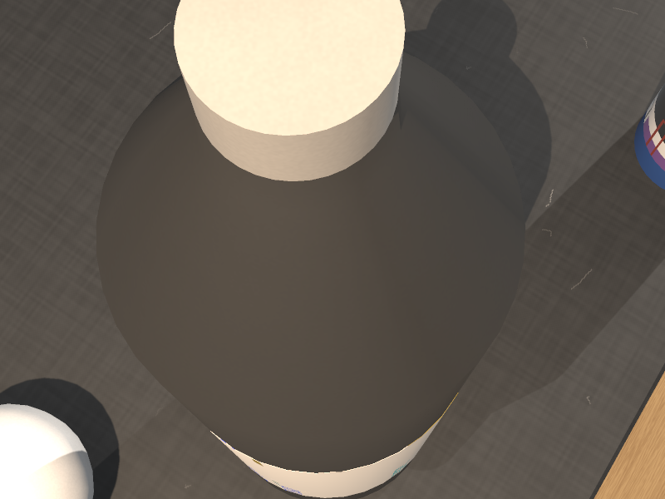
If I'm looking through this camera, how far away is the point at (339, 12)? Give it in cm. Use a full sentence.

The distance between the lens and the point at (339, 12) is 12.9 cm.

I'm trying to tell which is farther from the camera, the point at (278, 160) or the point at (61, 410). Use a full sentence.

Of the point at (278, 160) and the point at (61, 410), the camera is farther from the point at (61, 410).

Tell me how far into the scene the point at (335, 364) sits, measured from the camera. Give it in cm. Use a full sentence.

The distance between the lens and the point at (335, 364) is 17.5 cm.

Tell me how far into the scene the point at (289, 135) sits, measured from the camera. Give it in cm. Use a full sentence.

Looking through the camera, the point at (289, 135) is about 12.4 cm away.

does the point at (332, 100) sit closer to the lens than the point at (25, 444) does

yes

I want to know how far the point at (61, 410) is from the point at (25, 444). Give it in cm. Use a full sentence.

The straight-line distance between the point at (61, 410) and the point at (25, 444) is 6.3 cm.

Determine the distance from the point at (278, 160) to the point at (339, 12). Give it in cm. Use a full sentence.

The straight-line distance between the point at (278, 160) and the point at (339, 12) is 2.1 cm.

